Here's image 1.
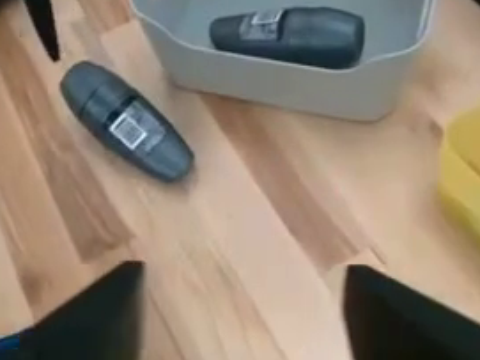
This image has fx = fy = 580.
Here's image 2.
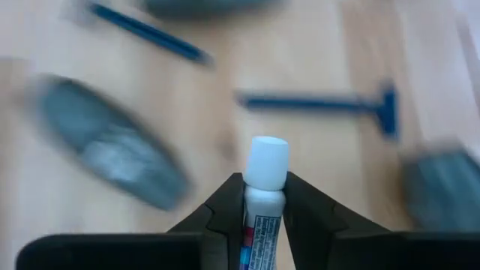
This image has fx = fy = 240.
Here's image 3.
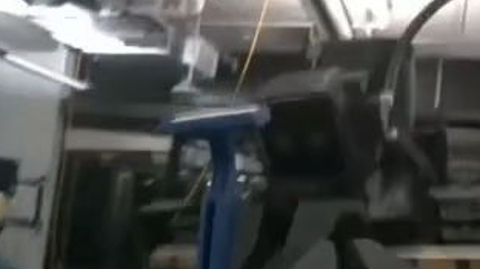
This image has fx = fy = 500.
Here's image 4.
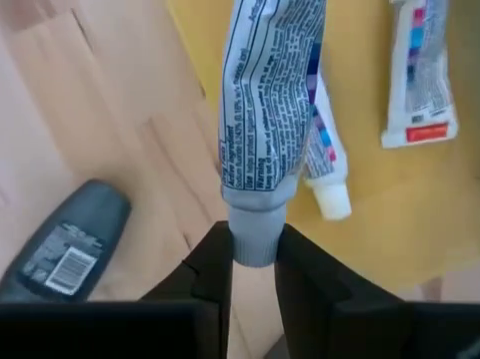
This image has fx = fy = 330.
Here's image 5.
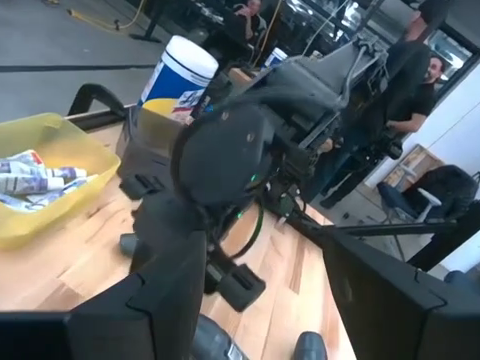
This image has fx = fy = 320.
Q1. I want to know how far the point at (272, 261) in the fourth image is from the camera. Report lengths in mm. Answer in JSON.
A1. {"value_mm": 93}

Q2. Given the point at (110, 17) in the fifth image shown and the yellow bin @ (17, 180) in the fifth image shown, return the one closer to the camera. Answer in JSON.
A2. {"value": "yellow bin @ (17, 180) in the fifth image shown"}

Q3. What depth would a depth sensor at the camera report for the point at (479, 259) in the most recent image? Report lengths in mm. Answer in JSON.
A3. {"value_mm": 3509}

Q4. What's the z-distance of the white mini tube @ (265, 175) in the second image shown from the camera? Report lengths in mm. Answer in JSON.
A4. {"value_mm": 90}

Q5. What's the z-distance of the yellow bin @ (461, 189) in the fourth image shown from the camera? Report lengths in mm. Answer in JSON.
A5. {"value_mm": 172}

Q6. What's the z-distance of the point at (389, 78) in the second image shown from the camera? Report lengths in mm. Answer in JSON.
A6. {"value_mm": 185}

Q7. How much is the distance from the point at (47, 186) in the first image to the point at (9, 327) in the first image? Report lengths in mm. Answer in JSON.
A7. {"value_mm": 105}

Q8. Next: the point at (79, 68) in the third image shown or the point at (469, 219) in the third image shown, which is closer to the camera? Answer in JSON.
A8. {"value": "point at (469, 219) in the third image shown"}

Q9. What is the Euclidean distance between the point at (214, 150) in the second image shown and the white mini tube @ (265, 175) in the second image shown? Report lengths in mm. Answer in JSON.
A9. {"value_mm": 96}

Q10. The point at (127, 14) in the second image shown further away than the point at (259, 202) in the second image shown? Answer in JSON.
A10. {"value": true}

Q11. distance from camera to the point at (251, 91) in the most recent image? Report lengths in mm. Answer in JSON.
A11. {"value_mm": 280}

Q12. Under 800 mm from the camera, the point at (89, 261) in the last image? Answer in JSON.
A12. {"value": true}

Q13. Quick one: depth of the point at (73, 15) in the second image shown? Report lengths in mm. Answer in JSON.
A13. {"value_mm": 215}

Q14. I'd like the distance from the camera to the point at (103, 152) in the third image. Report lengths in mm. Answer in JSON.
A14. {"value_mm": 5331}

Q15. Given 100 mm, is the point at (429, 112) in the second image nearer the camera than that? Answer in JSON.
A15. {"value": false}

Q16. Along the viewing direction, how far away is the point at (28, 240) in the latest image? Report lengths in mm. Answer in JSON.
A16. {"value_mm": 355}

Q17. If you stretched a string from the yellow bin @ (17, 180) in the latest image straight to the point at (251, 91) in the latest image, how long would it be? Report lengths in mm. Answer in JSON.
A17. {"value_mm": 303}

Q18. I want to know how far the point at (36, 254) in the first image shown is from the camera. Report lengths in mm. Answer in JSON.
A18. {"value_mm": 389}

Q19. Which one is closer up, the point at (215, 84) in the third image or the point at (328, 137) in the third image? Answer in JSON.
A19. {"value": "point at (328, 137) in the third image"}

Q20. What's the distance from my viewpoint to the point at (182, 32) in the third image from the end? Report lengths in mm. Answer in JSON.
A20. {"value_mm": 4924}

